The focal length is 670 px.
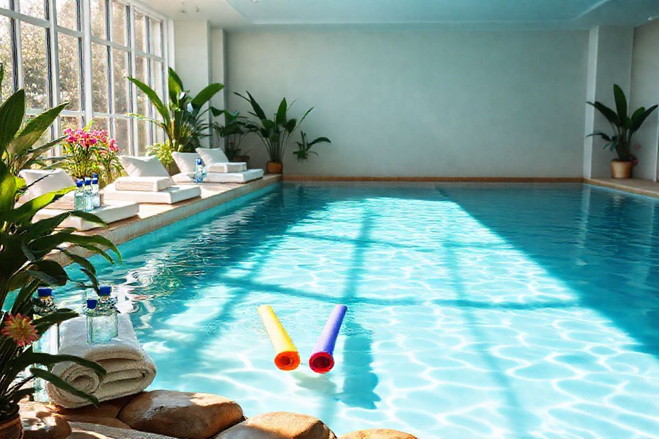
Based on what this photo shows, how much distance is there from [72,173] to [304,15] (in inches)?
306

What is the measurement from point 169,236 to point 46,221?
6.00 meters

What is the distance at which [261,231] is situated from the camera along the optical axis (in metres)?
8.42

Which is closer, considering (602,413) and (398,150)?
(602,413)

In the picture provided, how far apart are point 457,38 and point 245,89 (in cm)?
552

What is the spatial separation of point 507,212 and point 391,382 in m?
7.59

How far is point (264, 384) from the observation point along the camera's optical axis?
11.0 feet

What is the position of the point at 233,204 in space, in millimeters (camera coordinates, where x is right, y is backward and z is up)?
(-1634, -11477, 258)

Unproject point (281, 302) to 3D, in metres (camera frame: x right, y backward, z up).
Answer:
(-0.35, -4.94, -0.61)

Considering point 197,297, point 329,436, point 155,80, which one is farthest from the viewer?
point 155,80

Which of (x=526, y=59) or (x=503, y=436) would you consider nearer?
(x=503, y=436)

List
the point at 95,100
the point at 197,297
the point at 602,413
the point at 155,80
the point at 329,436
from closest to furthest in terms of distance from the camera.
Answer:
the point at 329,436 < the point at 602,413 < the point at 197,297 < the point at 95,100 < the point at 155,80

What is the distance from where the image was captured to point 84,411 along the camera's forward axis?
2.57 meters

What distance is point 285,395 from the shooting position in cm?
320

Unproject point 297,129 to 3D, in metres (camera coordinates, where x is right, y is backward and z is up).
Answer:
(-0.83, -17.30, 2.31)

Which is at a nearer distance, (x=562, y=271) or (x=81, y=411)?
(x=81, y=411)

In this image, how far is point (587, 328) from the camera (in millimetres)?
4277

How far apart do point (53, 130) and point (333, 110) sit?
841cm

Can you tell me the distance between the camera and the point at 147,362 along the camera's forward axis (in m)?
2.78

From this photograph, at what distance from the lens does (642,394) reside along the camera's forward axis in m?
3.21

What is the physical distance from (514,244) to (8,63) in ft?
22.6

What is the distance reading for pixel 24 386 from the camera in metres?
2.70

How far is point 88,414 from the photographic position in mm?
2555
